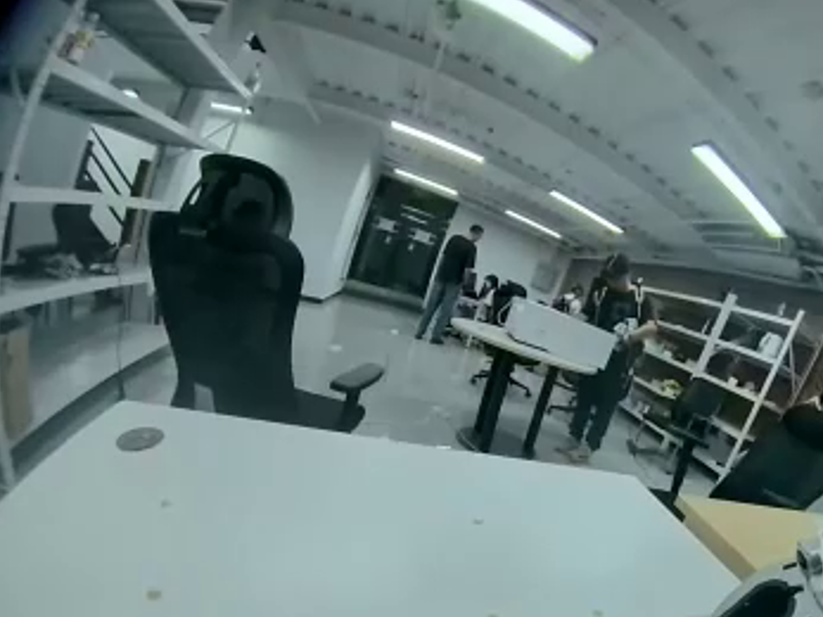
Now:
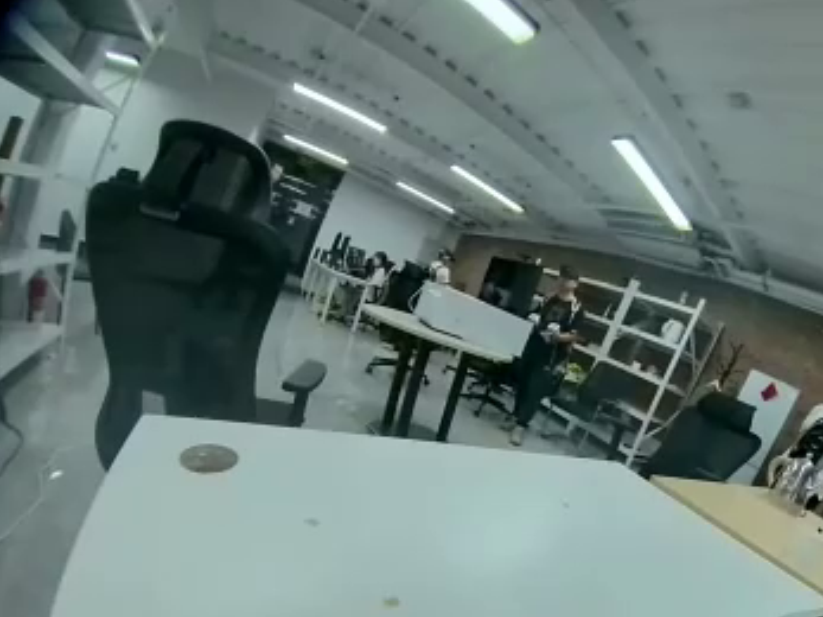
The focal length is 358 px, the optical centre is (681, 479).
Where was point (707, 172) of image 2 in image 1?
[797, 174]
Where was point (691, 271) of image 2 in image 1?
[791, 283]
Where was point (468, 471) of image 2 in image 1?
[388, 470]
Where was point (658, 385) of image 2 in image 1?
[754, 402]
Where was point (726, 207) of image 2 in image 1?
[822, 211]
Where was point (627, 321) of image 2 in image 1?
[724, 336]
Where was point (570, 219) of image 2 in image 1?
[669, 237]
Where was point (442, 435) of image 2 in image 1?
[525, 444]
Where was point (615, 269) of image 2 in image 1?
[715, 284]
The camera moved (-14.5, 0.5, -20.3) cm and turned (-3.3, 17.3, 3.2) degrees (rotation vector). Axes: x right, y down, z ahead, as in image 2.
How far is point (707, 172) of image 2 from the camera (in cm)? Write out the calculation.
In image 1: (797, 174)
Lens distortion: too large to triangulate
Depth ≈ 247.0 cm
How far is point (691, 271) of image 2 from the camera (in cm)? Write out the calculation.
In image 1: (791, 283)
Lens distortion: too large to triangulate
Depth ≈ 423.3 cm
